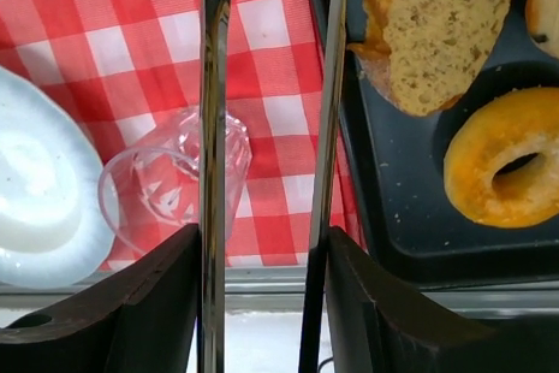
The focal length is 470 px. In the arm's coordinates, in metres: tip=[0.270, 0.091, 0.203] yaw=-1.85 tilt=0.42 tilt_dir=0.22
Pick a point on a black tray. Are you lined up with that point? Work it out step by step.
Black tray: at (418, 237)
Where the gripper would land: (334, 70)
Error right in the picture ≈ 0.071 m
Error up in the picture ≈ -0.129 m
Picture right, in the arm's axes = (cos(yaw), sin(yaw)) = (cos(-1.85), sin(-1.85)) = (-0.276, -0.961)
Picture up, in the arm's axes = (-sin(yaw), cos(yaw)) = (0.961, -0.276)
Move = error right × picture right + error up × picture up = 0.071 × (-0.276, -0.961) + (-0.129) × (0.961, -0.276) = (-0.144, -0.033) m
Goal = tip + move = (0.270, 0.091) + (-0.144, -0.033) = (0.126, 0.058) m
Length of the move = √((-0.144)² + (-0.033)²) = 0.148 m
Lined up (within 0.02 m)? 0.148 ≥ 0.02, so no
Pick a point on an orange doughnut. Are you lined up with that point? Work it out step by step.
Orange doughnut: at (554, 125)
Where the gripper would land: (334, 70)
Error right in the picture ≈ 0.131 m
Error up in the picture ≈ -0.017 m
Picture right, in the arm's axes = (cos(yaw), sin(yaw)) = (cos(-1.85), sin(-1.85)) = (-0.276, -0.961)
Picture up, in the arm's axes = (-sin(yaw), cos(yaw)) = (0.961, -0.276)
Move = error right × picture right + error up × picture up = 0.131 × (-0.276, -0.961) + (-0.017) × (0.961, -0.276) = (-0.052, -0.121) m
Goal = tip + move = (0.270, 0.091) + (-0.052, -0.121) = (0.218, -0.030) m
Length of the move = √((-0.052)² + (-0.121)²) = 0.132 m
Lined up (within 0.02 m)? 0.132 ≥ 0.02, so no
